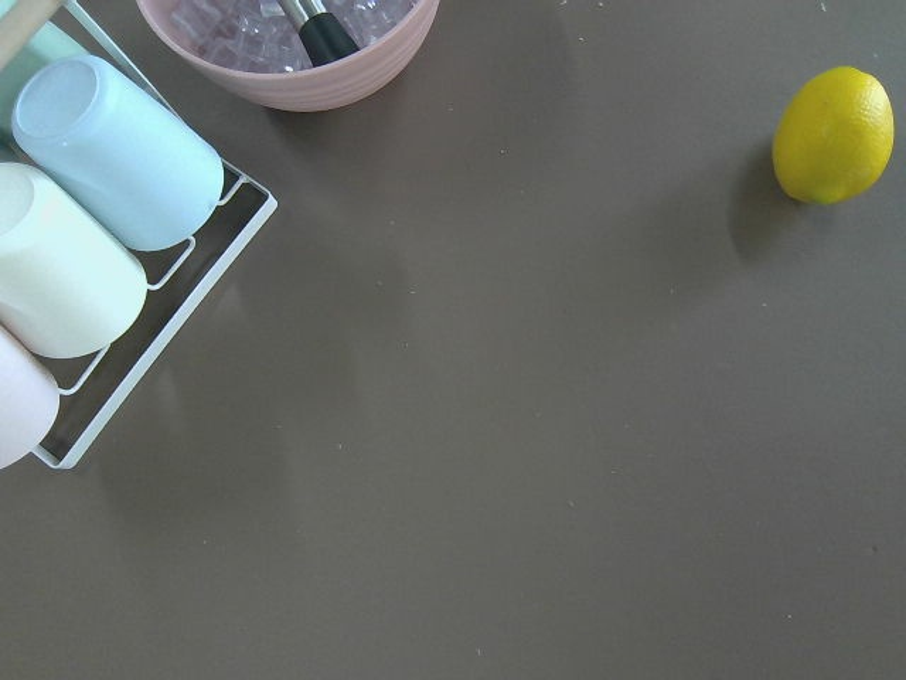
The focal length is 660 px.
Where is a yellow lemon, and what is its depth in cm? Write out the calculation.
Location: (831, 149)
Endpoints: (808, 202), (862, 73)
Apparent size = √((862 - 808)² + (202 - 73)²) = 140 px
Physical size ≈ 8.0 cm
Distance from the camera = focal length × physical size / apparent size = 660 × 8.0 / 140 = 37.7 cm
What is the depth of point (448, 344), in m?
0.430
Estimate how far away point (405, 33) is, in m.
0.388
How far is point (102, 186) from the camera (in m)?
0.325
